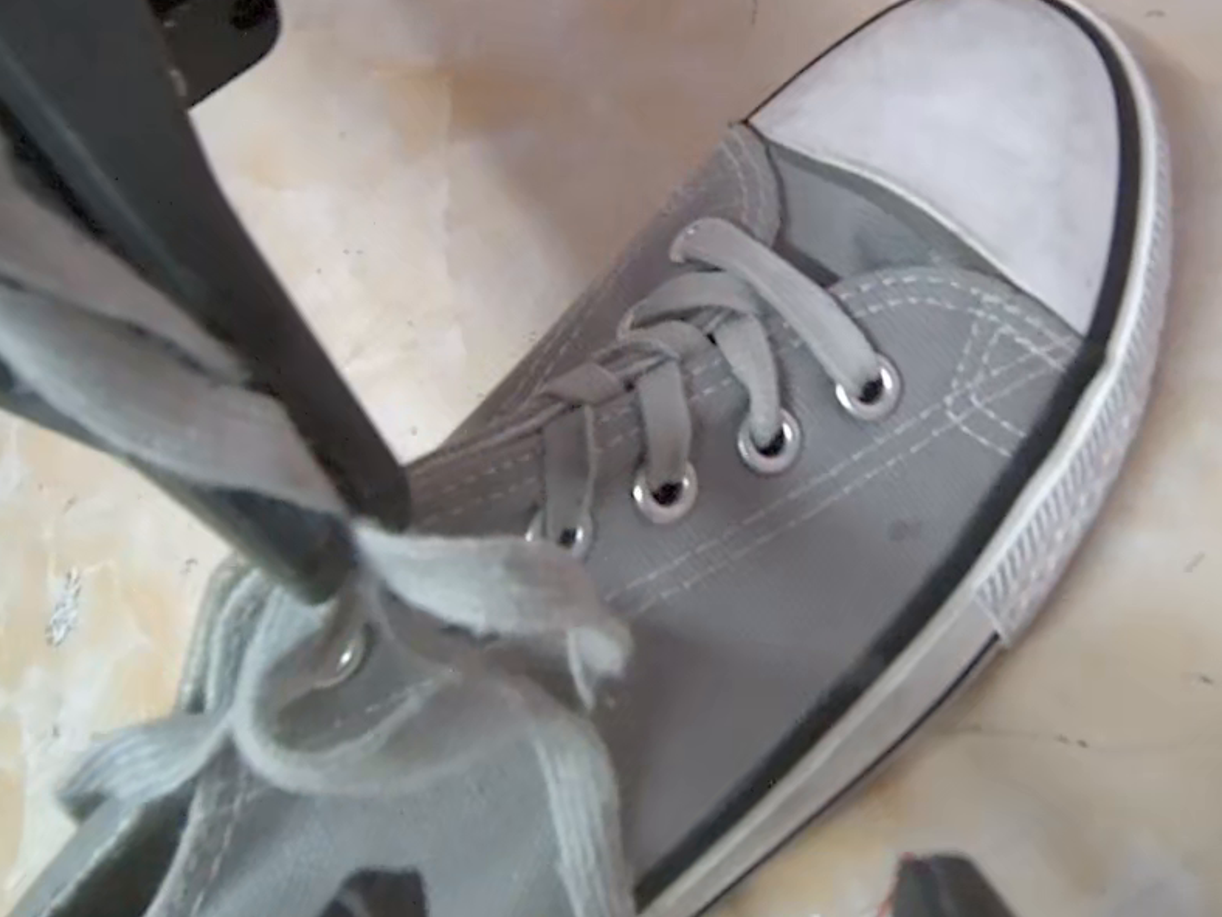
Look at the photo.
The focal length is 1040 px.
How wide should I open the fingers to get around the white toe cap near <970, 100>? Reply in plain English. It measures about 2 inches.
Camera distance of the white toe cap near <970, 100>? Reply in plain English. Maybe 7 inches.
